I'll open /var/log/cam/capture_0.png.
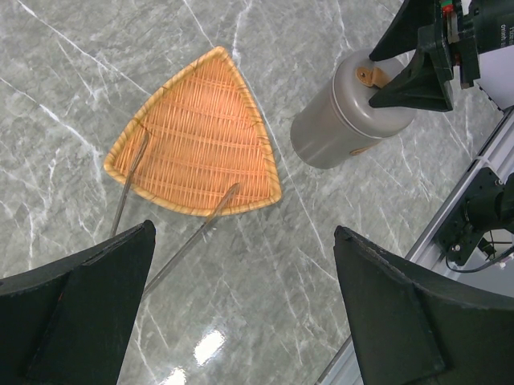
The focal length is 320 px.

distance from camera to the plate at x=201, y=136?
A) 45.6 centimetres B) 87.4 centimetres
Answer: A)
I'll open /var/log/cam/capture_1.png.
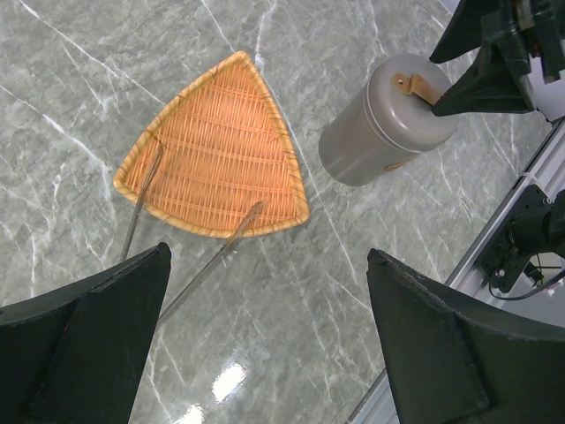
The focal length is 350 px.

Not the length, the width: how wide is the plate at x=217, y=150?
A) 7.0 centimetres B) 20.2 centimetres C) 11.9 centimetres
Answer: B)
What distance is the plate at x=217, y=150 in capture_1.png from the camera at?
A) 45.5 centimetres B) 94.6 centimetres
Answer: A)
